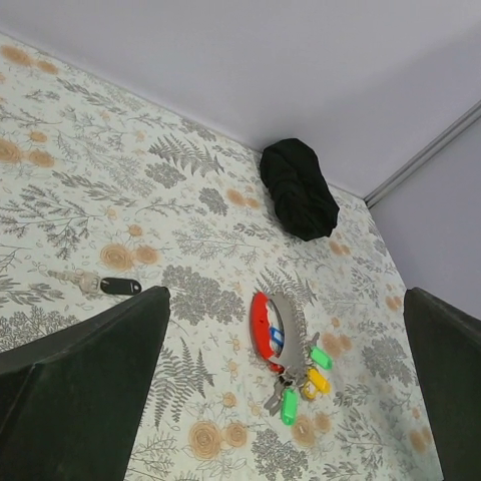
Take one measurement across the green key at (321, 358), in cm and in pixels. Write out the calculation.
Actual size ≈ 4.2 cm
Edge pixels: (311, 350), (331, 366)
Size in the image = √((331 − 311)² + (366 − 350)²) = 26 px
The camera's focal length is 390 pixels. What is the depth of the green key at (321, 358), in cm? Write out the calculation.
Distance from the camera = focal length × actual size / size in the image = 390 × 4.2 / 26 = 63.0 cm
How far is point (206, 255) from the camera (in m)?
0.578
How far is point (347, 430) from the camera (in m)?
0.561
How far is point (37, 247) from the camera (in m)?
0.414
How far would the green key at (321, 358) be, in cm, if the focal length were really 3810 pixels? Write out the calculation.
Distance from the camera = focal length × actual size / size in the image = 3810 × 4.2 / 26 = 615.5 cm
